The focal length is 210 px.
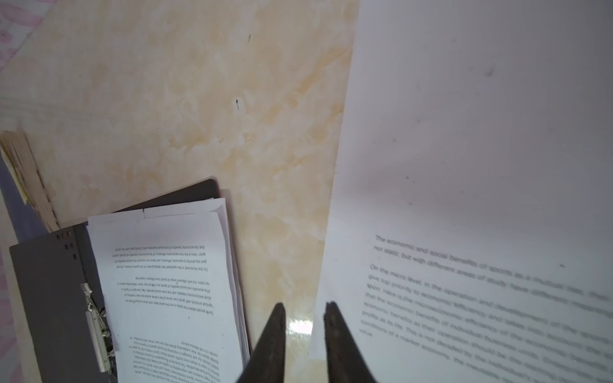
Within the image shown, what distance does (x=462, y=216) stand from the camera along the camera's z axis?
0.122 m

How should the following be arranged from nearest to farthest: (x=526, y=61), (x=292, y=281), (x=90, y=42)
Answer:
1. (x=526, y=61)
2. (x=292, y=281)
3. (x=90, y=42)

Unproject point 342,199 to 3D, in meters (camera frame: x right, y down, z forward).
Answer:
(0.026, 0.005, 0.149)

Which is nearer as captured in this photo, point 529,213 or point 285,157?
point 529,213

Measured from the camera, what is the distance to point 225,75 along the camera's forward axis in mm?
180

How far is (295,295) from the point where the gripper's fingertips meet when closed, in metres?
0.079

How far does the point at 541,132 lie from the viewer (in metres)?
0.107

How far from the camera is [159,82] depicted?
214mm

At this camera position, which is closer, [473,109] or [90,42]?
[473,109]

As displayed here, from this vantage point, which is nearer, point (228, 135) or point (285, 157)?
point (285, 157)

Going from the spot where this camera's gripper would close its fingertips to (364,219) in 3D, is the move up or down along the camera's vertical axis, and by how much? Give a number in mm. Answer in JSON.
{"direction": "up", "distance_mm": 33}

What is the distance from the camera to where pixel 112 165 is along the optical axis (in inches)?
10.16

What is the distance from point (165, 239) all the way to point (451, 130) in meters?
0.259

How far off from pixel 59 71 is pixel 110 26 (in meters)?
0.129

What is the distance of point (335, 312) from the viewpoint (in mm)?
84

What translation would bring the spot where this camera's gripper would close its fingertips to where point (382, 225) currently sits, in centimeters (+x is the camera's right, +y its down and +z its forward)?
(5.2, -3.0, 4.5)

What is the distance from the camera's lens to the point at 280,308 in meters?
0.087

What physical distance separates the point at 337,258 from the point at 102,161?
1.008 ft

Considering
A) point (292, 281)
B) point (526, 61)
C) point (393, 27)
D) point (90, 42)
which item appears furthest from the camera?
point (90, 42)

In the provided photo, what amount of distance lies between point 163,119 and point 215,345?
21.3 centimetres

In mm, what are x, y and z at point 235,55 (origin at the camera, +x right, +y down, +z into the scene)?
(-57, -105, 175)

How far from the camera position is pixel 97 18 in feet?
0.817

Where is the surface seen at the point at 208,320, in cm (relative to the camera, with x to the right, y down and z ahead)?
(-9.2, 11.4, 20.4)

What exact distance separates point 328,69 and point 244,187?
0.348 ft

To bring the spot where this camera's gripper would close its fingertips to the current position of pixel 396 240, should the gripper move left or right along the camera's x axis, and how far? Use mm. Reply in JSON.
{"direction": "right", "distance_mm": 60}

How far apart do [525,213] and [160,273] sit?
30.3 centimetres

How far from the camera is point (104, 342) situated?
26.3cm
